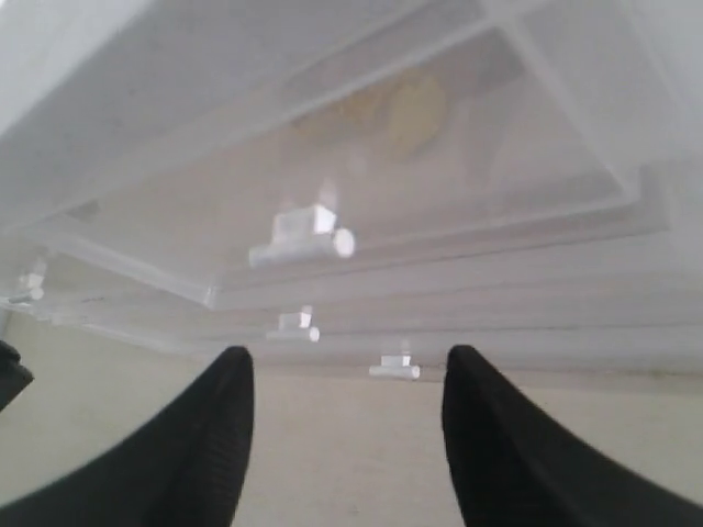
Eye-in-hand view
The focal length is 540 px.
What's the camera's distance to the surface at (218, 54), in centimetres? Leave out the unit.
6.8
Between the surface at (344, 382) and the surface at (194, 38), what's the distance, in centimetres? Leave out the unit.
30.3
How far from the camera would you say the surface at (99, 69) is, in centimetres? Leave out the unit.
7.3
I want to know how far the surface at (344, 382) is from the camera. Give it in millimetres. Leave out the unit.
346
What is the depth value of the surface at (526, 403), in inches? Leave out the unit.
3.5
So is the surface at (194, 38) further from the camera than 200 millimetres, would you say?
no
